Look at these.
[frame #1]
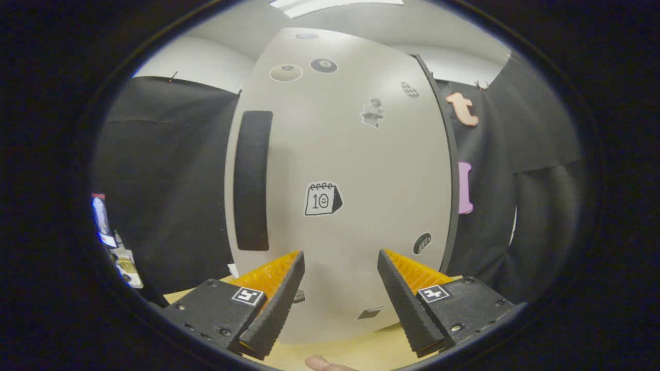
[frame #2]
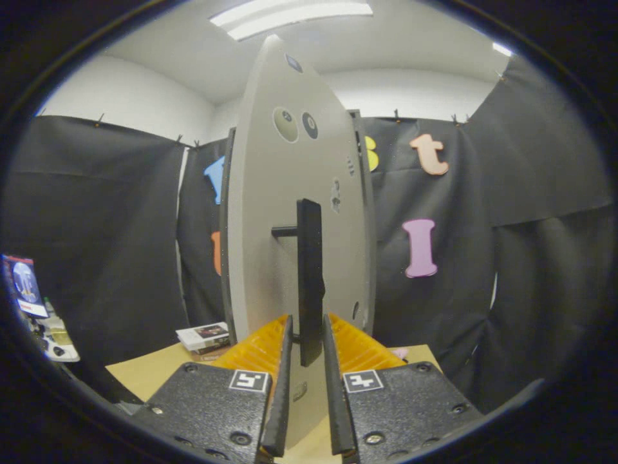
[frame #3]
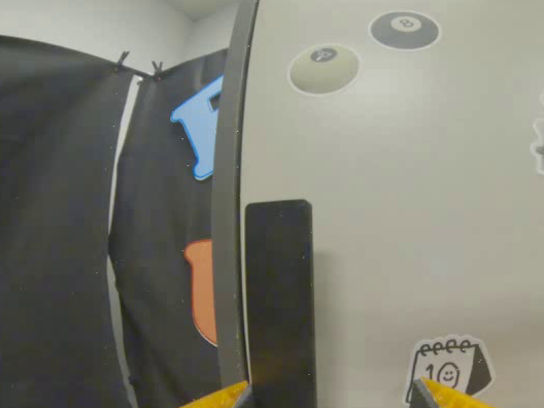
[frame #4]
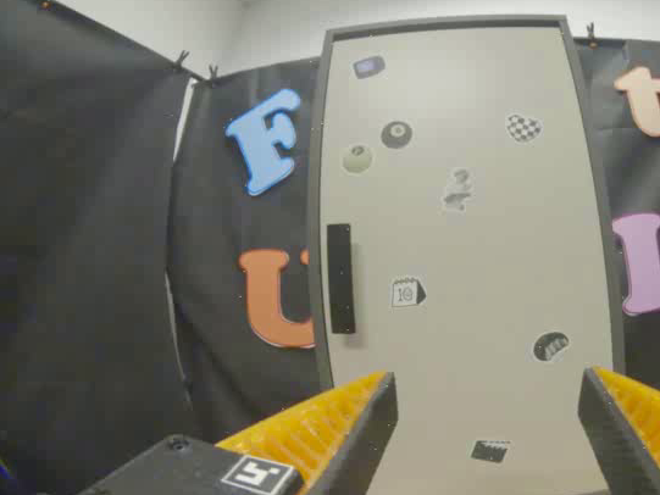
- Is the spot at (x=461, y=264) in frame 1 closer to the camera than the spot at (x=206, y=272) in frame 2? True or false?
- True.
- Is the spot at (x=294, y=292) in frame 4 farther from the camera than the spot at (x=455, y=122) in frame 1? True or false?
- True.
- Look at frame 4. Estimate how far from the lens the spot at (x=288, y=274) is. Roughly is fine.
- 1.16 m.
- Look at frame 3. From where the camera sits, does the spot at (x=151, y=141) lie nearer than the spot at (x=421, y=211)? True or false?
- False.
